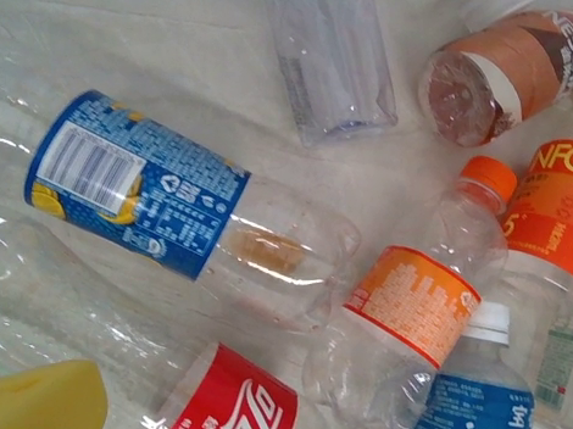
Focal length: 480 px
### In image coordinates, is the orange-label bottle at column 410, row 302 located right or left of the Coca-Cola bottle at column 218, row 428?
[A] right [B] left
[A] right

### Toward which side of the picture must the blue-label bottle at column 140, row 184 be pushed to come into line with the gripper?
[A] left [B] right
[B] right

### To get to the blue-label bottle at column 140, row 184, does the Coca-Cola bottle at column 218, row 428 need to travel up or down in the frame?
[A] up [B] down
[A] up

### If someone slid the orange-label bottle at column 410, row 302 over to the Coca-Cola bottle at column 218, row 428, would it travel up or down in the frame?
[A] up [B] down
[B] down

